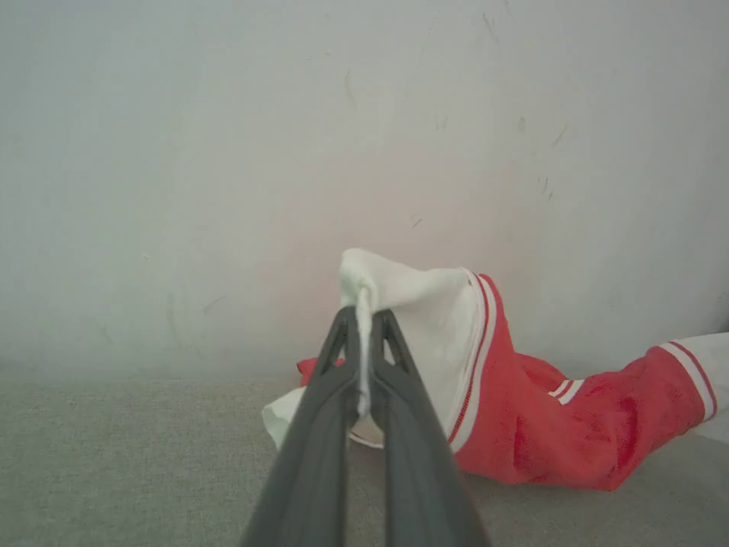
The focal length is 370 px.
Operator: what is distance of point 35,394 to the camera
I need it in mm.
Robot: Approximately 253 mm
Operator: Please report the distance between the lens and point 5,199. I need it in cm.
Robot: Approximately 27.8 cm
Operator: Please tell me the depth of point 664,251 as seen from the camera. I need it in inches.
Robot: Approximately 23.7 in
